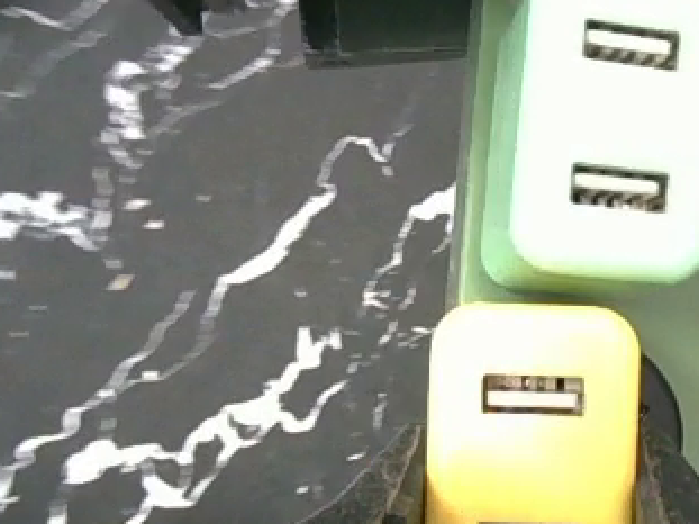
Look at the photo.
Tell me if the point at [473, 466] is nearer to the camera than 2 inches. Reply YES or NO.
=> NO.
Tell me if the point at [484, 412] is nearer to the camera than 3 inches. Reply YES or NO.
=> NO.
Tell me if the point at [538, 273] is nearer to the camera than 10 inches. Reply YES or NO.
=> YES.
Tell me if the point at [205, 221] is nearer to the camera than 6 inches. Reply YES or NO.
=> NO.
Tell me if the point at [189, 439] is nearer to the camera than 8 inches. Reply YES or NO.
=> NO.
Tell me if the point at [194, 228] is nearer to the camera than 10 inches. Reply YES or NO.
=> NO.
